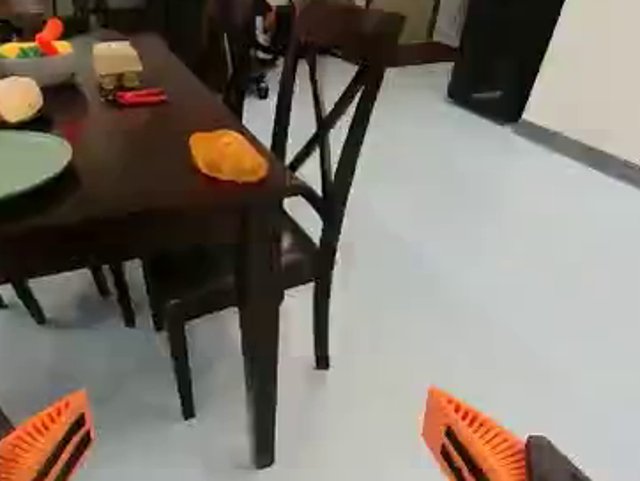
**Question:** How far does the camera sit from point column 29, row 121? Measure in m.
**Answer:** 0.72

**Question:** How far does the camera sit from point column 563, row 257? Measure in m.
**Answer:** 1.85

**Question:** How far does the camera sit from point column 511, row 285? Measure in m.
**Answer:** 1.64

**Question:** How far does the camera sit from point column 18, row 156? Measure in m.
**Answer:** 0.56

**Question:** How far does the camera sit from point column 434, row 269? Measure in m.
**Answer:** 1.69

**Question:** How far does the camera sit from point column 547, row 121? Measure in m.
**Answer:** 3.00

